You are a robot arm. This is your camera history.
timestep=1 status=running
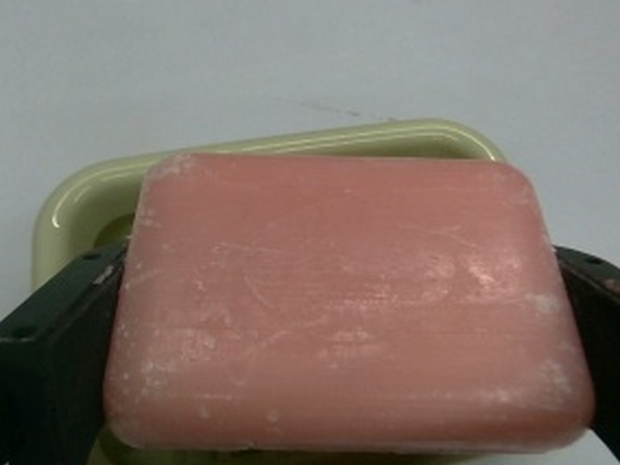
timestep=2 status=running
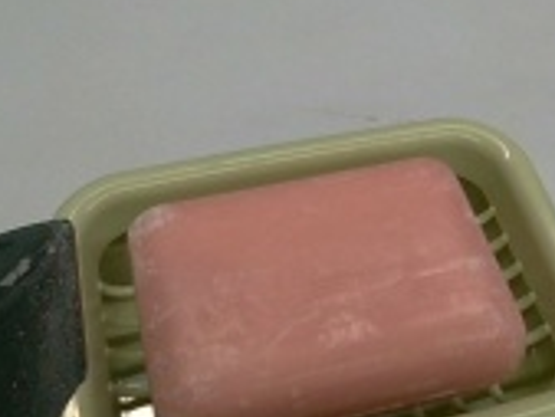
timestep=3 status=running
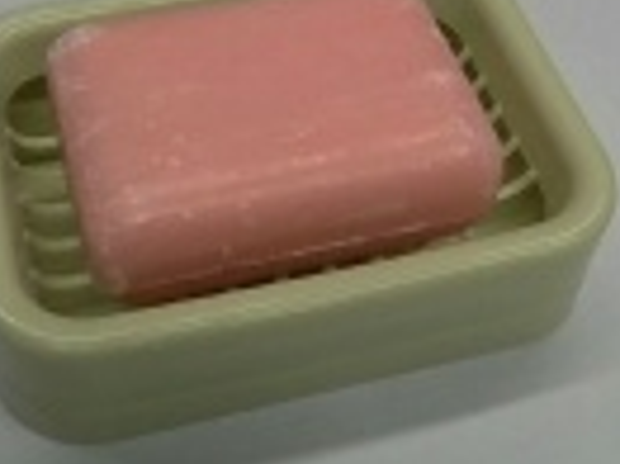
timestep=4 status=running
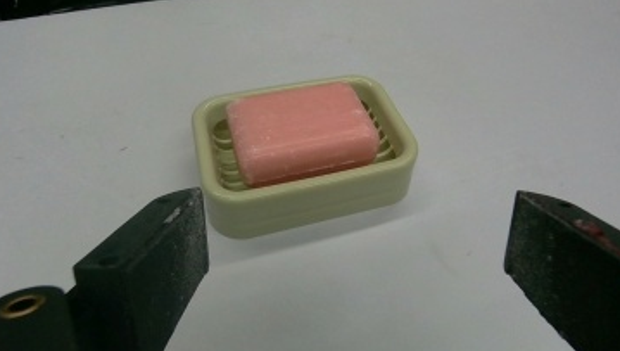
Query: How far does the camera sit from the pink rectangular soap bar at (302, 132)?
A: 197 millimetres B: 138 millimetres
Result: A: 197 millimetres
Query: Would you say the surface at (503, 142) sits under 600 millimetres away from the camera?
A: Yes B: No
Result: A: Yes
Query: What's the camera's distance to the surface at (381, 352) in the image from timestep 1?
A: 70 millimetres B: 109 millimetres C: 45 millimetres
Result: A: 70 millimetres
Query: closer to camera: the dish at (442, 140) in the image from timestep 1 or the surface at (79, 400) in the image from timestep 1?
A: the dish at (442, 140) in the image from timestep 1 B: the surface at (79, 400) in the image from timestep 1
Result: B: the surface at (79, 400) in the image from timestep 1
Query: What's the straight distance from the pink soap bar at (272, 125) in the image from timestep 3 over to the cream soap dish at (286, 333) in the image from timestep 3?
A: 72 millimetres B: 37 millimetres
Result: B: 37 millimetres
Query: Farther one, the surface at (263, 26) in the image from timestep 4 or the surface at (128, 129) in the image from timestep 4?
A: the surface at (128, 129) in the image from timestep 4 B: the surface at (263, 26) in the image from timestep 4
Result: B: the surface at (263, 26) in the image from timestep 4
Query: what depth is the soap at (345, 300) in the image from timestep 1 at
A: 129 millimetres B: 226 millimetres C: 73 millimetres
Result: C: 73 millimetres
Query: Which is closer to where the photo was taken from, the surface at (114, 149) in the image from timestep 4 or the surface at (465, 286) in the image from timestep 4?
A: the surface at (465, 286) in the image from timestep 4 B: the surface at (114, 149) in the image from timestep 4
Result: A: the surface at (465, 286) in the image from timestep 4
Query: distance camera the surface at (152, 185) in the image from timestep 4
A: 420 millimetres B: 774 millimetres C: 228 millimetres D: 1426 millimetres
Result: C: 228 millimetres
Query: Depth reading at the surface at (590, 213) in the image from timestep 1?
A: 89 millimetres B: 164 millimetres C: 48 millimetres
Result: B: 164 millimetres
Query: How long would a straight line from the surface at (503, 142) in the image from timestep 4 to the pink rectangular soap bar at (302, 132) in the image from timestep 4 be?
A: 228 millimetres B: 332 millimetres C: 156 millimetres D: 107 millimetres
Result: C: 156 millimetres
